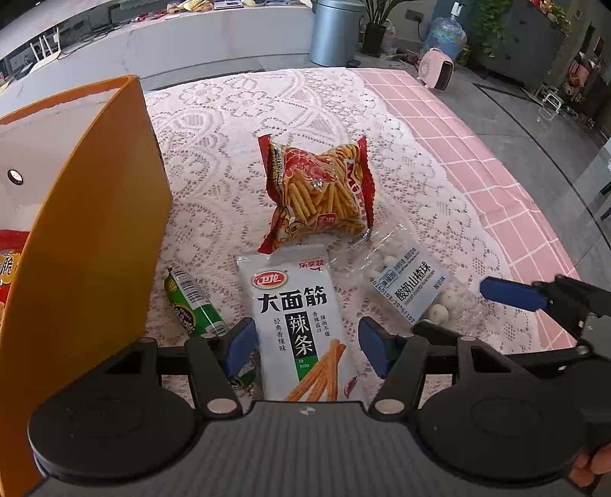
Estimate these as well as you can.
Operator: How far does the spot at x=369, y=194 lie from the point of view of this shot in cm? Round it. Leave out the unit.
Robot: 21
Operator: Relative to the camera, is the spot at x=91, y=328 nearer than the spot at x=288, y=192? Answer yes or no.
Robot: yes
Operator: What distance is the spot at x=442, y=364 from the camera at in cm? Round it. Leave out the unit.
Robot: 8
Operator: What's the depth of the spot at x=215, y=447 in this frame in cm? Round it. Leave out the unit.
Robot: 5
Operator: So how far away from us is the spot at x=225, y=234 in this picture in cm? Round it. Leave out the unit.
Robot: 21
Operator: How far into the scene is the spot at x=415, y=252, counting from the camera in cm? Round it. Leave out the unit.
Robot: 21
